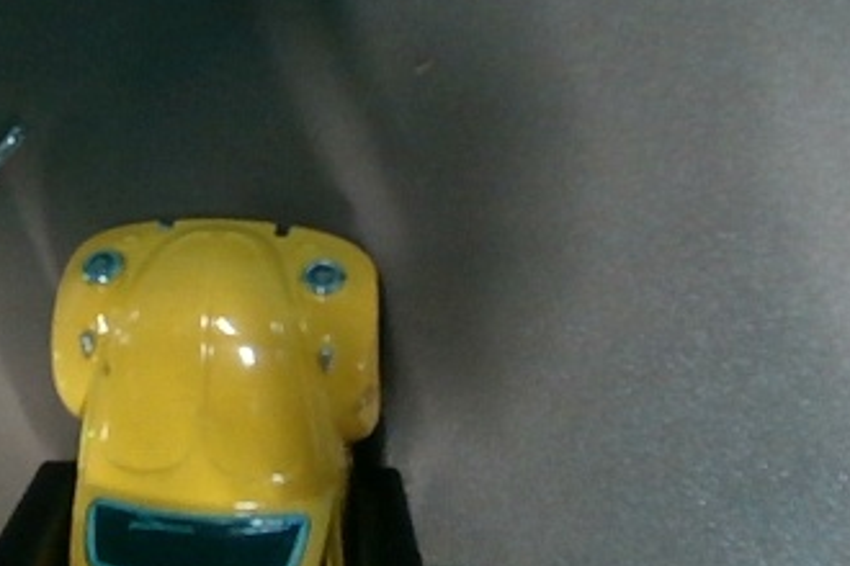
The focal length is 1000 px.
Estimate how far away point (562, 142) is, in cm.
14.6
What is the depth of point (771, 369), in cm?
14.8
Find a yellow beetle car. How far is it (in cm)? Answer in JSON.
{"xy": [212, 343], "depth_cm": 13.8}
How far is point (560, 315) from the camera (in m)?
0.152
